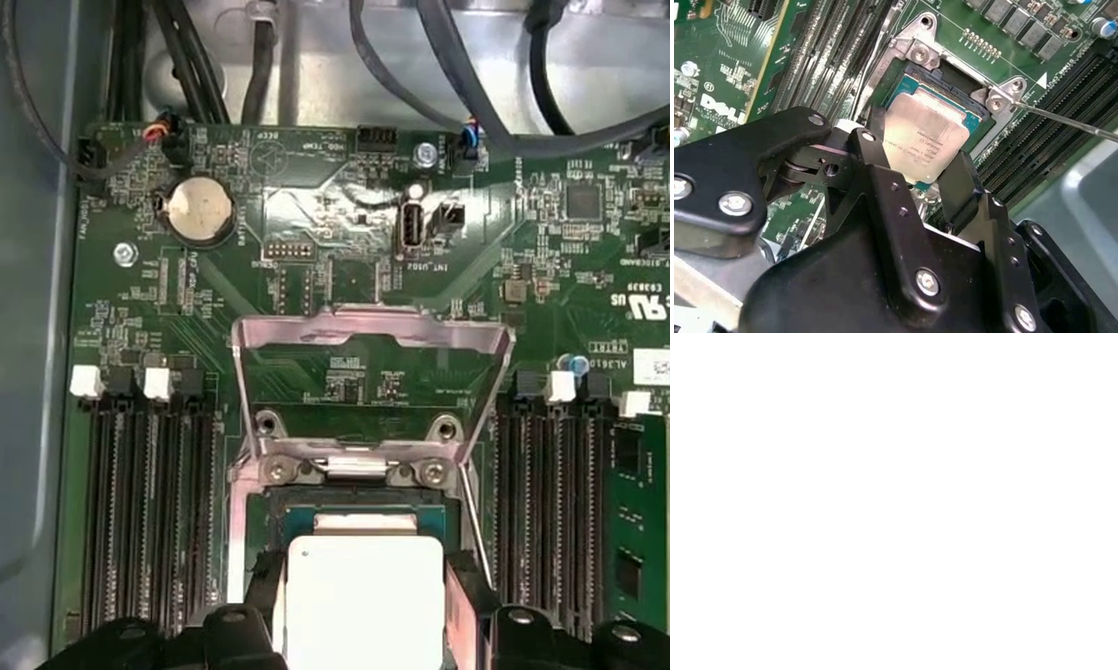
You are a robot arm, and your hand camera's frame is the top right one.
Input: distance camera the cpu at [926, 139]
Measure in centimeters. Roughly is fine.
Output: around 15 cm
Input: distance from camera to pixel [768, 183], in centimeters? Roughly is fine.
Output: around 9 cm
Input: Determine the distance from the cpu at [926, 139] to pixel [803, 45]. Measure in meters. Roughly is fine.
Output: around 0.08 m
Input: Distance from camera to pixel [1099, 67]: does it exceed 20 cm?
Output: no
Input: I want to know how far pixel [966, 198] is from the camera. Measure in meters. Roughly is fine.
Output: around 0.13 m
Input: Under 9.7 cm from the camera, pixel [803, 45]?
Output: no
